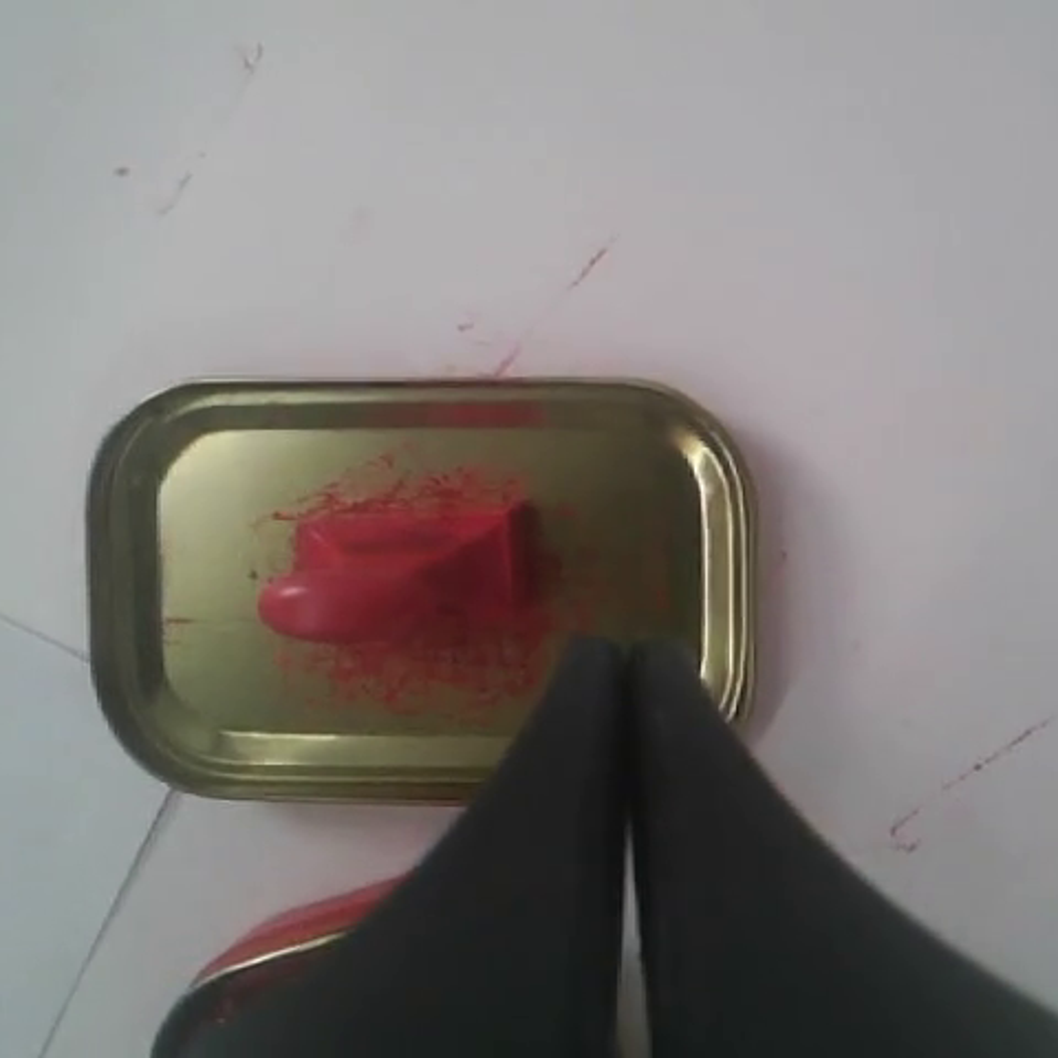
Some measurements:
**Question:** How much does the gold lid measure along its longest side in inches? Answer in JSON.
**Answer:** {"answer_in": 5.5}

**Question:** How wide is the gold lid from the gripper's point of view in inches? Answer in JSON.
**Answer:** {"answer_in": 3.4}

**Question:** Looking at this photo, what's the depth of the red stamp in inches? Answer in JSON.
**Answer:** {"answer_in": 8.7}

